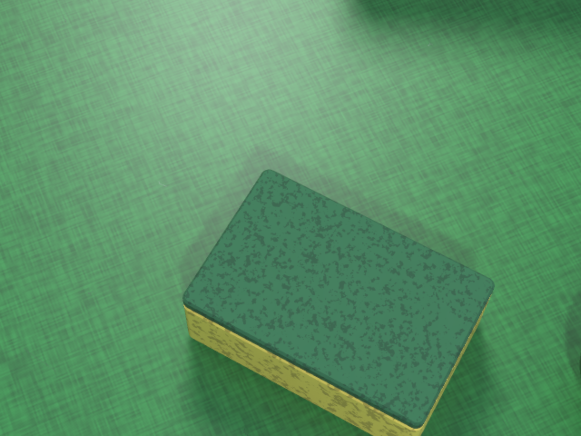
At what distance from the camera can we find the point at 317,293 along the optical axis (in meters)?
0.47

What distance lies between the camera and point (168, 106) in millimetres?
561

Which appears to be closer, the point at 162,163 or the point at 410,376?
the point at 410,376

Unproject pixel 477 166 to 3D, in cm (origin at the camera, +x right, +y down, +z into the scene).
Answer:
(8.6, -2.4, 54.9)

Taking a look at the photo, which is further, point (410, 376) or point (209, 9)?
point (209, 9)

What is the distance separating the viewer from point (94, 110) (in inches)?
22.01

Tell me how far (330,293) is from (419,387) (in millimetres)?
51

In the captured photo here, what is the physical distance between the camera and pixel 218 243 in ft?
1.59

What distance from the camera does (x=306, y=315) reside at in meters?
0.47

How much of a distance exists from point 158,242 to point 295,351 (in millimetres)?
97

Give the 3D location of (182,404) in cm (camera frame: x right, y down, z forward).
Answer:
(-4.5, 7.8, 49.6)

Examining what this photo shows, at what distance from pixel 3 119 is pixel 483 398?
9.95 inches

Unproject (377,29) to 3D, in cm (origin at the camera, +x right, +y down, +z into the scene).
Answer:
(4.2, -9.2, 58.2)

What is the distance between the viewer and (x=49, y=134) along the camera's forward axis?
55.3cm

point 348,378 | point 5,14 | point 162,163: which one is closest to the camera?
point 348,378

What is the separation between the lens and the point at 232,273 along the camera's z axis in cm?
47.9

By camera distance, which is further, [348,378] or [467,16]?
[467,16]

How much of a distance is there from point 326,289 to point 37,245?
137 millimetres

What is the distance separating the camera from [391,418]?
46.1 centimetres

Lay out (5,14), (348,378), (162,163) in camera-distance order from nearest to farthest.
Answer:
(348,378)
(162,163)
(5,14)

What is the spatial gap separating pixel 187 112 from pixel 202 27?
4.8cm

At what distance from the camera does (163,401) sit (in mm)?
497

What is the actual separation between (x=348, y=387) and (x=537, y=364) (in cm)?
9.6
